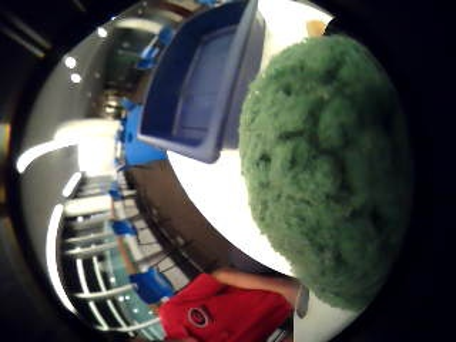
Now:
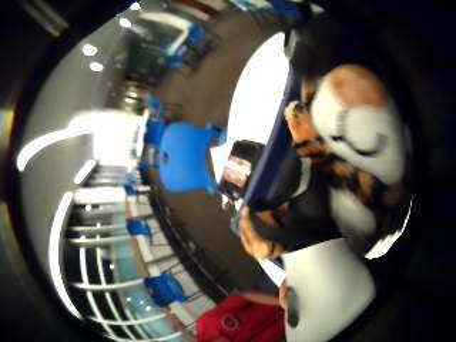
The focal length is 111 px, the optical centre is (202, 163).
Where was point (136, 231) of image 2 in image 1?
[122, 231]
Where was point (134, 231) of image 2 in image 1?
[120, 231]
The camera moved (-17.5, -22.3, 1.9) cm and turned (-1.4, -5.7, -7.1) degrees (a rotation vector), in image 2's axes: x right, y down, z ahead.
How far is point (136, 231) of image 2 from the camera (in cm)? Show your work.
Match in image 1: (122, 231)
Lens distortion: too large to triangulate
Depth ≈ 150.5 cm
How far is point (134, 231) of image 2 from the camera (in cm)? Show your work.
Match in image 1: (120, 231)
Lens distortion: too large to triangulate
Depth ≈ 149.0 cm
